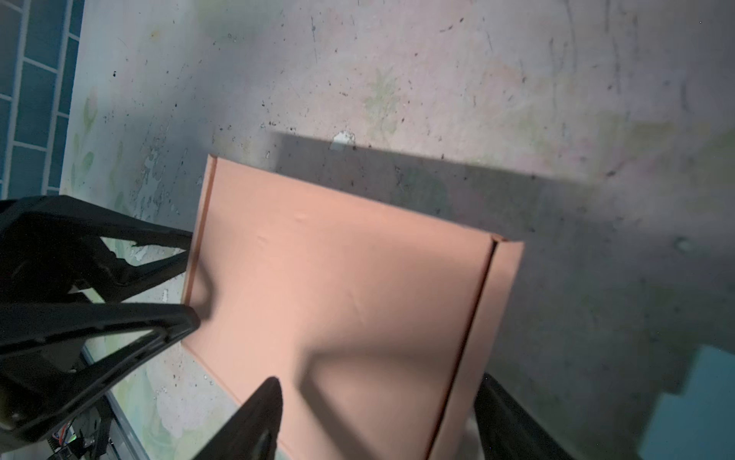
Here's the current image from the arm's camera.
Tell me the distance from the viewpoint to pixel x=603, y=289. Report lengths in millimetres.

91 mm

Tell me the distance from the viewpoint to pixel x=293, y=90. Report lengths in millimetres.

170 mm

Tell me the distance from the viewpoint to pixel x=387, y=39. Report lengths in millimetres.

137 mm

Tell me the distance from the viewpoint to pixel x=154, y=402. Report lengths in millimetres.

249 mm

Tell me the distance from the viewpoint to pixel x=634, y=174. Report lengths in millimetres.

89 mm

